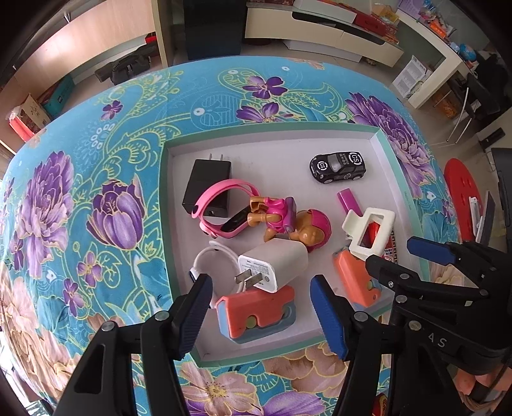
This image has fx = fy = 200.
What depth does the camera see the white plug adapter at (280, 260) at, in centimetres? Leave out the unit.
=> 14.2
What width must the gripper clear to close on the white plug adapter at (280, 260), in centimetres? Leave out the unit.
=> 4.8
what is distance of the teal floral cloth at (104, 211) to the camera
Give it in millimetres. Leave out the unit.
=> 182
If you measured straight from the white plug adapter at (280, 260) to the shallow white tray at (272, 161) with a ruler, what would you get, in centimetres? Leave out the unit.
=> 12.4
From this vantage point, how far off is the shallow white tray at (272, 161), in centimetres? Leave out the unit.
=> 21.6
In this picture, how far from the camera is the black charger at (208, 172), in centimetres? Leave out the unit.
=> 17.7
